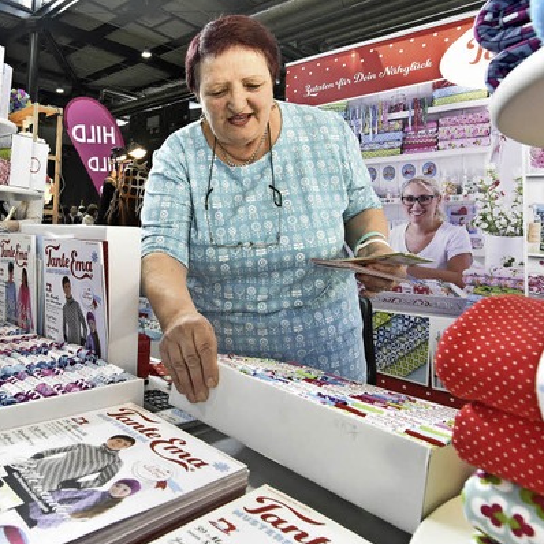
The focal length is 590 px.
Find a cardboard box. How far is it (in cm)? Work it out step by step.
Pixel: (334, 447)
Edges: (172, 390), (451, 496)
Size in the image = √((451 − 172)² + (496 − 390)²) = 298 px
True size ≈ 47.6 cm
Depth = focal length × true size ÷ size in the image = 590 × 47.6 ÷ 298 = 94.2 cm
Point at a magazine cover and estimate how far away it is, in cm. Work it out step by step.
Pixel: (75, 291)
Edges: (67, 237), (84, 346)
Size in the image = √((84 − 67)² + (346 − 237)²) = 110 px
True size ≈ 27.7 cm
Depth = focal length × true size ÷ size in the image = 590 × 27.7 ÷ 110 = 148.6 cm
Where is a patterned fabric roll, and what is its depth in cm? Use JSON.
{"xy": [500, 350], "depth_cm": 64.5}
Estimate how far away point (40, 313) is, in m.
1.647
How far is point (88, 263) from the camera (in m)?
1.415
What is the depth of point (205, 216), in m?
1.665
